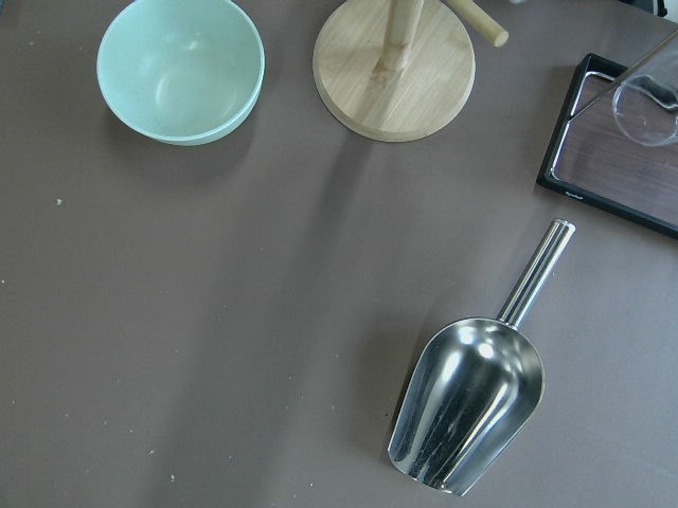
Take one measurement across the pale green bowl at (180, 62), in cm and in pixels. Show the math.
True size ≈ 13.2 cm
Edge pixels: (97, 72), (263, 72)
Size in pixels = 263 - 97 = 166 px
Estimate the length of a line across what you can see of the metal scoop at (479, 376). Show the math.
True size ≈ 20.9 cm
Edge pixels: (413, 477), (550, 272)
Size in pixels = √((550 - 413)² + (477 - 272)²) = 247 px
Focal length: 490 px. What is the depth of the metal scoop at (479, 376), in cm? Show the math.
Distance = focal length × true size / size in pixels = 490 × 20.9 / 247 = 41.5 cm
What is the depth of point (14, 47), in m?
0.454
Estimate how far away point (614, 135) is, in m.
0.444
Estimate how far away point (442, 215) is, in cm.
43.8
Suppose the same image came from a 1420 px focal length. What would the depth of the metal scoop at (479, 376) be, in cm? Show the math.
Distance = focal length × true size / size in pixels = 1420 × 20.9 / 247 = 120.2 cm
